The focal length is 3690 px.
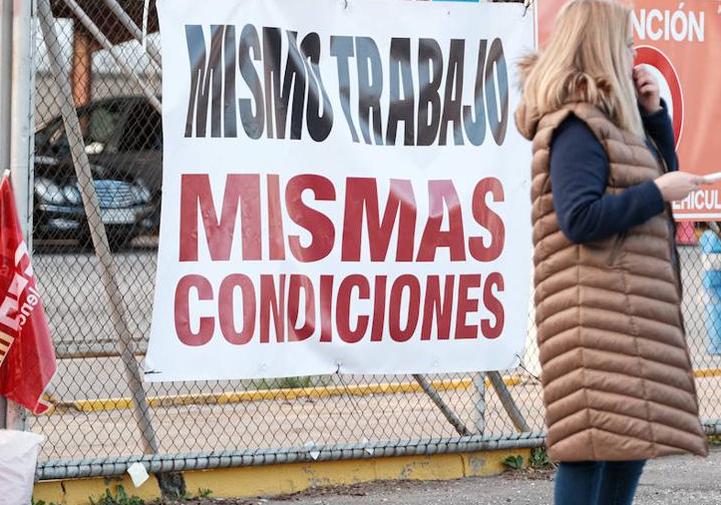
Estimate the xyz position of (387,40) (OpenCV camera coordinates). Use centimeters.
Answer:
(12, -97, 1693)

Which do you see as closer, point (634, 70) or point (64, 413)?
point (634, 70)

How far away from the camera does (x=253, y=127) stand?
53.0 feet

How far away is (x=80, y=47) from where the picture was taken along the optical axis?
35731 millimetres

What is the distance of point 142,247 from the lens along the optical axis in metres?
37.1

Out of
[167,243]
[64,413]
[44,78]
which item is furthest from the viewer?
[44,78]

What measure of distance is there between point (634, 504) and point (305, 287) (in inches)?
73.9

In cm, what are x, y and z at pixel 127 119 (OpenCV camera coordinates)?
(-239, -137, 3783)

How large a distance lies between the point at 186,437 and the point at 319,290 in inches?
129

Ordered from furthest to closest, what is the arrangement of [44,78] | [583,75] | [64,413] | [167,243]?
[44,78] → [64,413] → [167,243] → [583,75]

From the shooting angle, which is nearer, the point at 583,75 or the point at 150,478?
the point at 583,75

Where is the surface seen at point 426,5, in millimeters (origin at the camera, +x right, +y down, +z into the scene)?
(305, -1144, 17106)

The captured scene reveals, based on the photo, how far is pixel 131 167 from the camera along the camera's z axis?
36.4m

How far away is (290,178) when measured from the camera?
643 inches

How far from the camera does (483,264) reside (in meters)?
17.3

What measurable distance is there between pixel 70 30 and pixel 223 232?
23.5 metres

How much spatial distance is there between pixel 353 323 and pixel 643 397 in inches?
254

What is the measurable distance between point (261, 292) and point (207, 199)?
516mm

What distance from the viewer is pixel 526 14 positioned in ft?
58.4

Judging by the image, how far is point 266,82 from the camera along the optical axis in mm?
16277

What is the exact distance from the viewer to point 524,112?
1079cm

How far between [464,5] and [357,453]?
2180 mm
